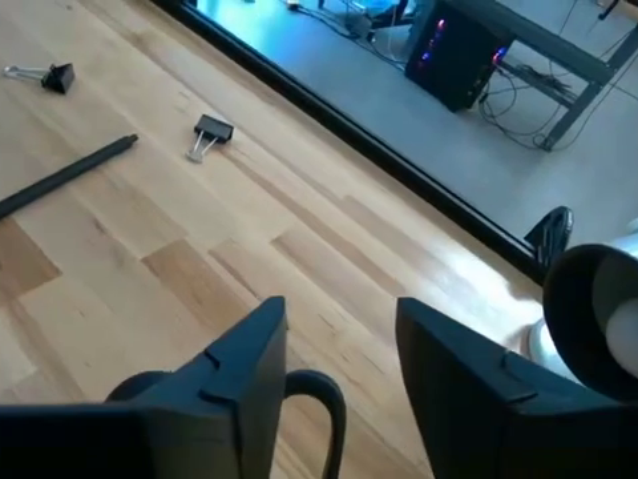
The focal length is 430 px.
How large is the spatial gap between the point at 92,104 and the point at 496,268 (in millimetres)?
421

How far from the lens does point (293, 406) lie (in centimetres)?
27.1

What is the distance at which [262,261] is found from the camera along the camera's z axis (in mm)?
341

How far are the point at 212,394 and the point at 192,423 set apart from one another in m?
0.018

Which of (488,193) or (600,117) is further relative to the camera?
(600,117)

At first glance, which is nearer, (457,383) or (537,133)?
(457,383)

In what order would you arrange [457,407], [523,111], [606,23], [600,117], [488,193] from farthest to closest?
1. [600,117]
2. [523,111]
3. [606,23]
4. [488,193]
5. [457,407]

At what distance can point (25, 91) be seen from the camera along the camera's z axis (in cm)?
38.2

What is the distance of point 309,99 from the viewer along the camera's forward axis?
0.511 m

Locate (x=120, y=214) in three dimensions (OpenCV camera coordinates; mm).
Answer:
(-152, -19, 325)

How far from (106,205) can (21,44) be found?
242 mm

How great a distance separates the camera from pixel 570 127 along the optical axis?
3111 mm

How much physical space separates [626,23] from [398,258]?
10.242 feet

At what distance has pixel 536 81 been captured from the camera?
2919mm

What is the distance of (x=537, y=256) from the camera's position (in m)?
0.441

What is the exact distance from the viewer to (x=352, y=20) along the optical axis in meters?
3.319

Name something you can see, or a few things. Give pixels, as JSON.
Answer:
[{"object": "scissors handle", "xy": [319, 398]}]

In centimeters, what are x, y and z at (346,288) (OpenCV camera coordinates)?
(2.2, 3.9, 35.2)
